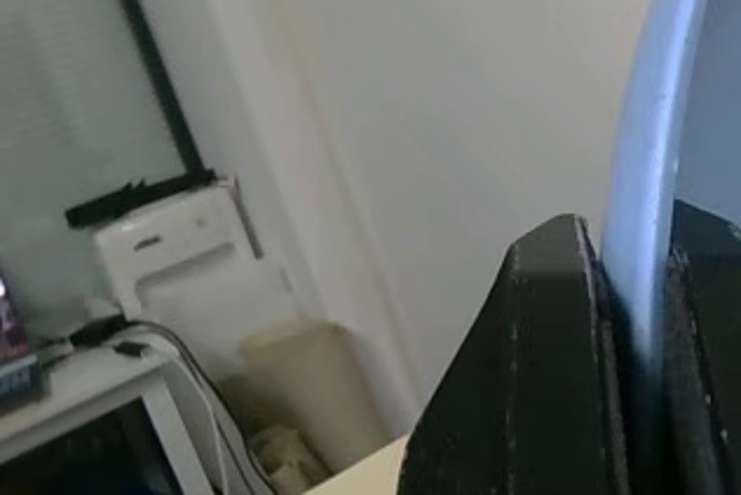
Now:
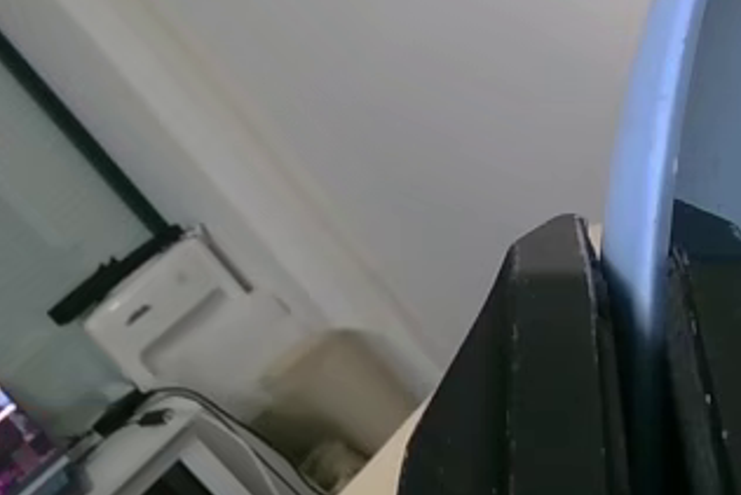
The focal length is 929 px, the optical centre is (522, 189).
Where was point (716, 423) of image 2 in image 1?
on the gripper
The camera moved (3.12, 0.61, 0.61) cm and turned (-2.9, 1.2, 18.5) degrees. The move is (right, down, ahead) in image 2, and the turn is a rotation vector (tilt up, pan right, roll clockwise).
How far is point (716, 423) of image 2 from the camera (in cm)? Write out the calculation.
Same point in image 1: it moves with the camera, so can't triangulate
Depth by eye ≈ 6.5 cm
